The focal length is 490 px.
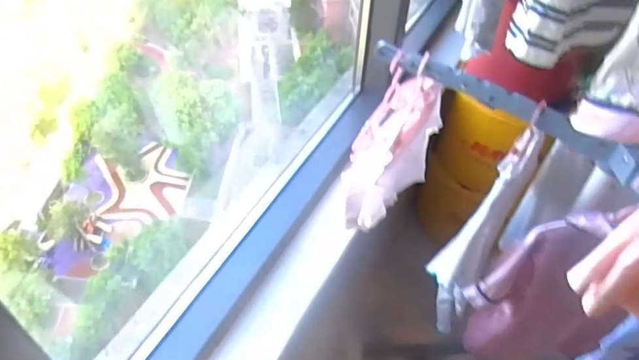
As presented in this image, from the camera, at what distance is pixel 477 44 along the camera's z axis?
0.70m

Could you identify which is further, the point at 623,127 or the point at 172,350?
the point at 172,350

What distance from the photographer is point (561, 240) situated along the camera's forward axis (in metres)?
0.74

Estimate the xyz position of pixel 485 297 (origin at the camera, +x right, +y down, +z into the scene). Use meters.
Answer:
(0.276, 0.195, 0.816)

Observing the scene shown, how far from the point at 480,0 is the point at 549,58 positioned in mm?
123

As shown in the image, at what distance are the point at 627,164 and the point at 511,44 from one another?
25.8 cm

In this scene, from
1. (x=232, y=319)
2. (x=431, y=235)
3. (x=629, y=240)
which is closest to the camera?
(x=629, y=240)

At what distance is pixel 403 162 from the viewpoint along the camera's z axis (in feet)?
2.91

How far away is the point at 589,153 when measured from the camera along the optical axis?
89.8 cm

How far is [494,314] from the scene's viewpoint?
3.090 ft

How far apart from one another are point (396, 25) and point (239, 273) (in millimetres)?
650

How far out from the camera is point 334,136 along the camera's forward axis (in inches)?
44.21

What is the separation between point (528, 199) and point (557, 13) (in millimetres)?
586

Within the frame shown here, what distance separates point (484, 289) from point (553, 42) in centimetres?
40.9

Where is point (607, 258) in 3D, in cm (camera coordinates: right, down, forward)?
(24.7, 6.8, 42.2)

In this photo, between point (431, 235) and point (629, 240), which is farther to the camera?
point (431, 235)

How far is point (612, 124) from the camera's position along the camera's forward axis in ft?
1.51

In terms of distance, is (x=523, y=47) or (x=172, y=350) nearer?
(x=523, y=47)

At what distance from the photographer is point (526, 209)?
1096 mm

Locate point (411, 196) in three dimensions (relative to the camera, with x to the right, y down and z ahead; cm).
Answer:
(31.7, 5.5, 169.8)

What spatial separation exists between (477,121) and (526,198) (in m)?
0.39

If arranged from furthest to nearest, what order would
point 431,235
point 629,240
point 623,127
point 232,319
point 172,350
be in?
point 431,235, point 232,319, point 172,350, point 623,127, point 629,240

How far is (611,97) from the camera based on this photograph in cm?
45.9
